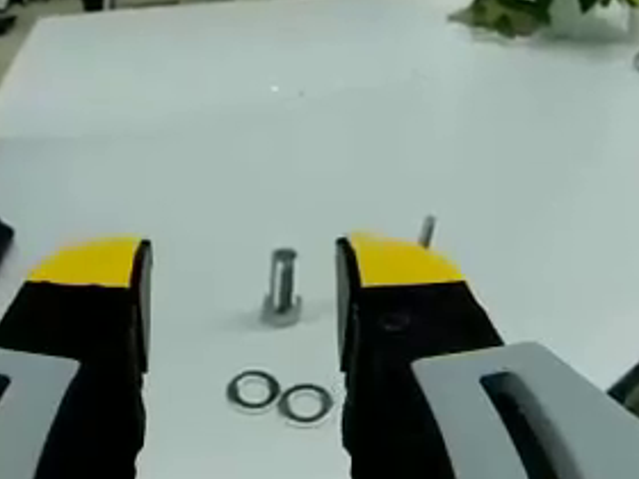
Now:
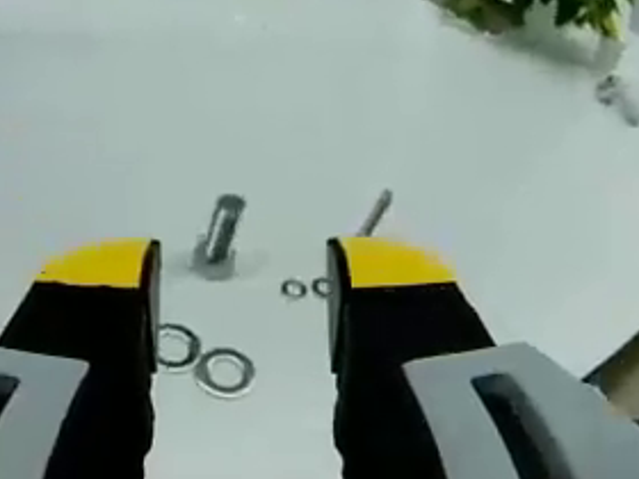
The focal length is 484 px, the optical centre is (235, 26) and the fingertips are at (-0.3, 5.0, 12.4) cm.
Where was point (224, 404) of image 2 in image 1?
[304, 433]
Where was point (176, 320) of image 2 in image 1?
[253, 366]
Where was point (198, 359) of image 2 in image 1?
[279, 397]
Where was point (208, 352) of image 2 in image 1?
[287, 389]
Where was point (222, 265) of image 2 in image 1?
[289, 313]
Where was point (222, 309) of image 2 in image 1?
[294, 351]
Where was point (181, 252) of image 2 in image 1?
[252, 308]
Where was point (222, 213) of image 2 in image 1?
[279, 266]
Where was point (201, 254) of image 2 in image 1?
[269, 306]
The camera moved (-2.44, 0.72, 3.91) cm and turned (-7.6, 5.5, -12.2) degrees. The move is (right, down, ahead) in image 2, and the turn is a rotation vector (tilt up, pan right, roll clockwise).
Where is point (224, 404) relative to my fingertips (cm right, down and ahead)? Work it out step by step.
Same point in image 1: (304, 433)
Lens distortion: too large to triangulate
Depth ≈ 22.0 cm
Right of the camera ≈ -0.6 cm
Down from the camera ≈ 22.2 cm
From the fingertips = (right, down, depth) − fingertips = (-0.6, 22.2, 22.0) − (-0.3, 5.0, 12.4) = (-0.3, 17.2, 9.6) cm
Would the fingertips close on that exact spot? no
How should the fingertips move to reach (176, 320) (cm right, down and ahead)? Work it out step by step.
Same point in image 1: (253, 366)
Lens distortion: too large to triangulate
Depth ≈ 27.3 cm
Right of the camera ≈ -3.8 cm
Down from the camera ≈ 19.2 cm
From the fingertips = (right, down, depth) − fingertips = (-3.8, 19.2, 27.3) − (-0.3, 5.0, 12.4) = (-3.5, 14.2, 14.9) cm
Would the fingertips close on that exact spot? no
